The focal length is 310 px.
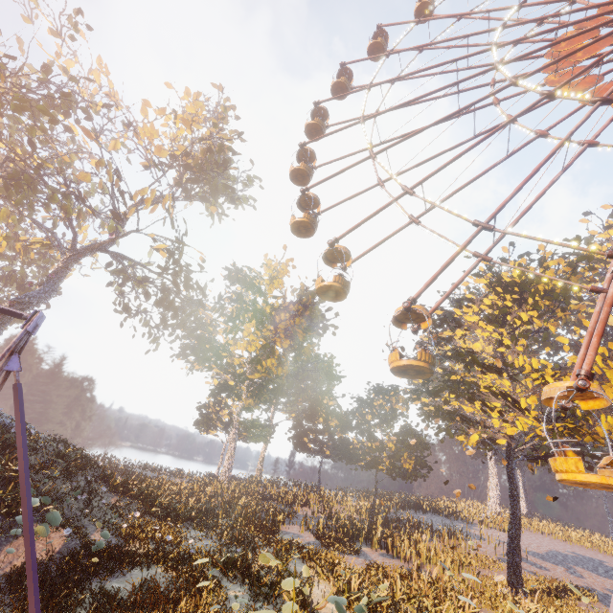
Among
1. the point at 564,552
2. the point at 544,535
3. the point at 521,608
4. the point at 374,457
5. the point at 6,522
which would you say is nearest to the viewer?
the point at 6,522

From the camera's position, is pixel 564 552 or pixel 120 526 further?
pixel 564 552

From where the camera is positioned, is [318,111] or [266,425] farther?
[266,425]

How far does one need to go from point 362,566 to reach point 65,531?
1478cm

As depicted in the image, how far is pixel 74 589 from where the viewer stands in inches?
381

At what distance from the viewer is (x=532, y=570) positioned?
21062mm

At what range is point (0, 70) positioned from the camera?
42.1 ft

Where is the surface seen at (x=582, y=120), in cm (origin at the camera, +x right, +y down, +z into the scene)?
(1167, -787, 1295)

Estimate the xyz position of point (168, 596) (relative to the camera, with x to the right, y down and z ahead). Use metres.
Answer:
(-4.37, 9.15, 9.68)

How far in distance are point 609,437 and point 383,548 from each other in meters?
15.5

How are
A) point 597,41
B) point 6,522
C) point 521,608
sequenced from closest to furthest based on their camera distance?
point 6,522 → point 521,608 → point 597,41

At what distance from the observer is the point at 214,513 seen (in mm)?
21672

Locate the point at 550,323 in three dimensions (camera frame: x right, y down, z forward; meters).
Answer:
(16.33, 1.12, 20.53)

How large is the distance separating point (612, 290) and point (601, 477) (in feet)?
17.6

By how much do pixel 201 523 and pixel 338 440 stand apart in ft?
41.1

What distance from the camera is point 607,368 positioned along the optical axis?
51.5 ft

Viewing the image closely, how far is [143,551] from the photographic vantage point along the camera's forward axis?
1291cm

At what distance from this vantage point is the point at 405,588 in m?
14.5

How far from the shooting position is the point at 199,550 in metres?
14.6

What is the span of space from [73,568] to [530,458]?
25128 millimetres

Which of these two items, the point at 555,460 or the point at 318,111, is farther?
the point at 318,111

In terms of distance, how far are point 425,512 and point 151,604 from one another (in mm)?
34395

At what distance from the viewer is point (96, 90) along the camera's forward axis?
2092 centimetres
